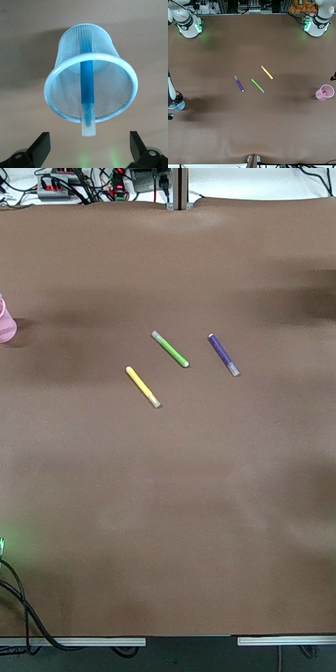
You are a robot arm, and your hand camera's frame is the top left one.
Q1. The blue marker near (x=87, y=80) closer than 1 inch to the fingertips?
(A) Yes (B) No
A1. B

